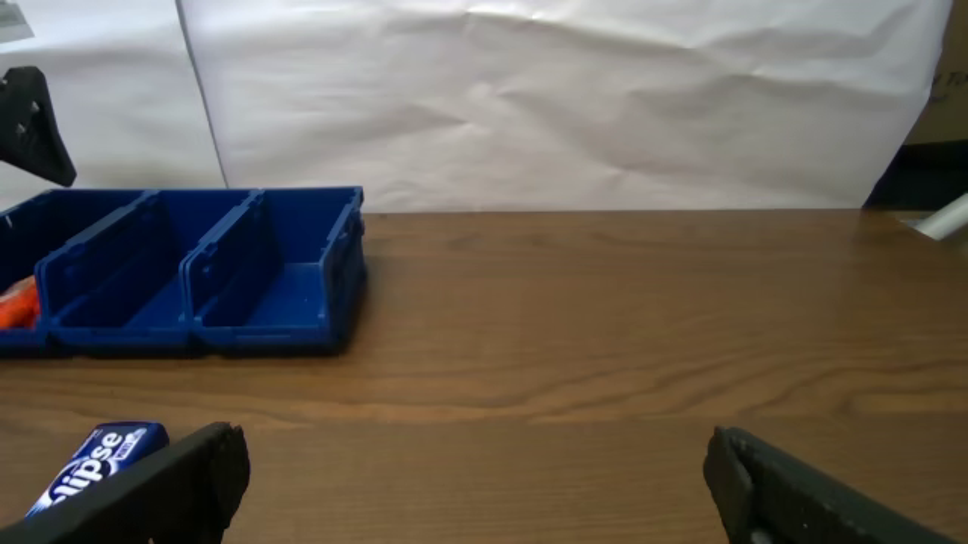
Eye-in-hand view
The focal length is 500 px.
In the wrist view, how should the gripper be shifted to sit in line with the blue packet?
20.8 centimetres to the left, 13.9 centimetres down.
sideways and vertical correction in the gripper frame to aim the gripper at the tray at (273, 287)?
19.8 centimetres to the left, 15.1 centimetres down.
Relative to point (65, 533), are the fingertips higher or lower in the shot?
Higher.
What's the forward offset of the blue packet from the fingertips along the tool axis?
10.8 centimetres.
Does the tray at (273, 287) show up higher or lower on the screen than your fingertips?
Higher.
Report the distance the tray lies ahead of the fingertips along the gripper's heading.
31.9 centimetres.
